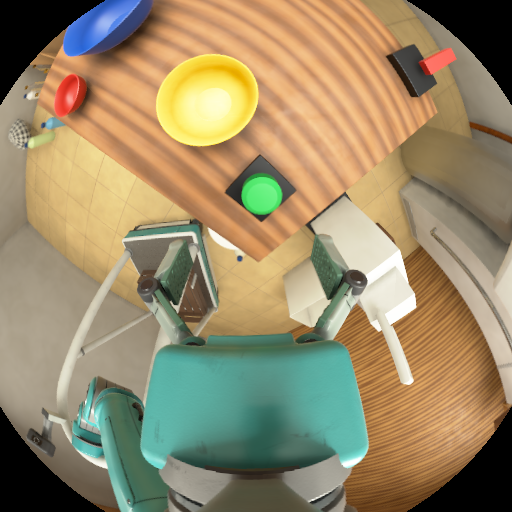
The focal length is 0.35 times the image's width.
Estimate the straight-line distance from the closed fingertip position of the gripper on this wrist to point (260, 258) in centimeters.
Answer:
27.2

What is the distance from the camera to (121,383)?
1146 millimetres

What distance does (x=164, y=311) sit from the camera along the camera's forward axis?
78 mm

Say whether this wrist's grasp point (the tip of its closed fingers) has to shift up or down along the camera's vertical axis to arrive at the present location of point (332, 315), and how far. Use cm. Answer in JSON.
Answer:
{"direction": "down", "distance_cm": 3.3}

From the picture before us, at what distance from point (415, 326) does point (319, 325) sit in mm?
1850

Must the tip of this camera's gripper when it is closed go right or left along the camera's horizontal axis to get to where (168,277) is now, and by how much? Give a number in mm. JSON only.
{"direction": "left", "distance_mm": 49}

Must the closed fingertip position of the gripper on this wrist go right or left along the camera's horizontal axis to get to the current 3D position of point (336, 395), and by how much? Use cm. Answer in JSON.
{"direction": "right", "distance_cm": 2.7}

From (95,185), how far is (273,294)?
6.163 feet

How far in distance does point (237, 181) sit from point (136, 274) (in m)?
1.727

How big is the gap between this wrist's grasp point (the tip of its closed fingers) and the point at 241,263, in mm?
1324

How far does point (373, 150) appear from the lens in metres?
0.247

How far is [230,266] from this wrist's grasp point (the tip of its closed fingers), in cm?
135.4

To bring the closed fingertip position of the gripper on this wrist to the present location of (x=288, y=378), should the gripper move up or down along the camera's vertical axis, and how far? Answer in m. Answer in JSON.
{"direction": "down", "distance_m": 0.042}

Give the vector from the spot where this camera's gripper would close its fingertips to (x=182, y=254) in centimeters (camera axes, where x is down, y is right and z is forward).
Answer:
(0.5, -4.9, -1.5)

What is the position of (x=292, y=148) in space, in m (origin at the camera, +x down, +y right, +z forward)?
(-0.180, 0.061, 0.258)

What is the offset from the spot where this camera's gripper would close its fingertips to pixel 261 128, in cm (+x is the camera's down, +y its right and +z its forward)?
(-19.9, 1.3, 10.0)

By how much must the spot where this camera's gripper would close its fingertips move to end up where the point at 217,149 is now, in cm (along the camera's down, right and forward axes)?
(-17.1, -6.0, 12.0)

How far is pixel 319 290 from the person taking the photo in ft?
3.798

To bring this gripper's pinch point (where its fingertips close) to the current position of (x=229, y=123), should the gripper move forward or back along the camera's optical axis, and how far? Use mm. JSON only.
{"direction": "forward", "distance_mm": 80}

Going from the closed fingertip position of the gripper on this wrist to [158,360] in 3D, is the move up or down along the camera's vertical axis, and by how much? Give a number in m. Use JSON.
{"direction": "down", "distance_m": 0.041}
